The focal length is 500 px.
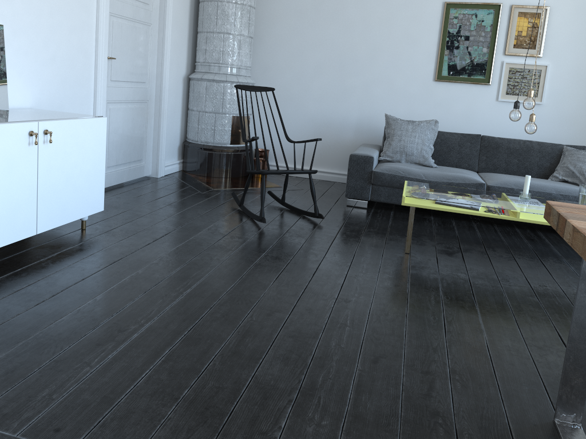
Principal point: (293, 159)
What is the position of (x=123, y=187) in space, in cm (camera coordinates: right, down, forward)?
(-152, 25, 452)

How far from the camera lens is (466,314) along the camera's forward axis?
97.1 inches

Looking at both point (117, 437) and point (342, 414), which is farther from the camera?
point (342, 414)

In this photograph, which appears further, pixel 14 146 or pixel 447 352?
pixel 14 146

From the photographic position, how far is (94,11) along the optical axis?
12.6 feet

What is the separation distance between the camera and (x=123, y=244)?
303 centimetres

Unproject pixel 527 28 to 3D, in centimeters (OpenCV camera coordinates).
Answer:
(235, -132, 506)

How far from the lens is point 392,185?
4.41m

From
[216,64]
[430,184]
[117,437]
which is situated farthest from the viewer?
[430,184]

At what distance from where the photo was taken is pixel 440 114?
5.37 m

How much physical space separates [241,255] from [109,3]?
244 cm

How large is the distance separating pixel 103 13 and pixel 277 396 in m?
3.25

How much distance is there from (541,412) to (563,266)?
191cm

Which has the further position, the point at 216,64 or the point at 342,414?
the point at 216,64

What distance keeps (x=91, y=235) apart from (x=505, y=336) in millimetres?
2406

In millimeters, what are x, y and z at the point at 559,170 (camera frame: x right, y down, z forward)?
(2444, 102, 4623)

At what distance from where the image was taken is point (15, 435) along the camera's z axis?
1406mm

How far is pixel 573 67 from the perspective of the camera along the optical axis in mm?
5010

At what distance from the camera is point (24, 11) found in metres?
3.17

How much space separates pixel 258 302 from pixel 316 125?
3.50 meters

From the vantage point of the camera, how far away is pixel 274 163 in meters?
5.88

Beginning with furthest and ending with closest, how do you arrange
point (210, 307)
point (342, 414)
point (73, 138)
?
point (73, 138) → point (210, 307) → point (342, 414)

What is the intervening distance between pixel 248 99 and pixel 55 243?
9.44 feet
